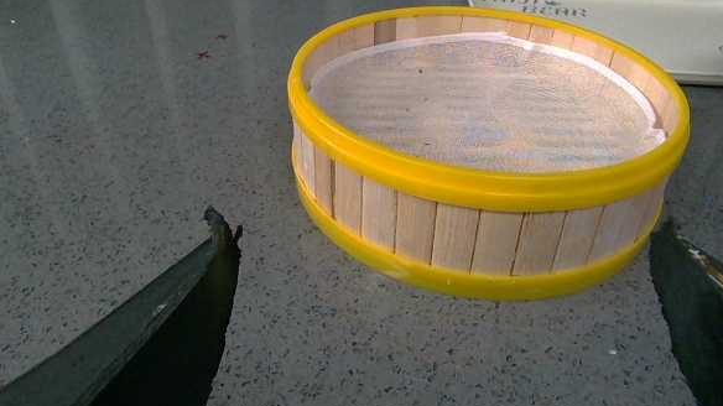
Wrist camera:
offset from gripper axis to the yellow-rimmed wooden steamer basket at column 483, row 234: 28 mm right and 66 mm down
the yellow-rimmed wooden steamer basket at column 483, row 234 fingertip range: 108 mm
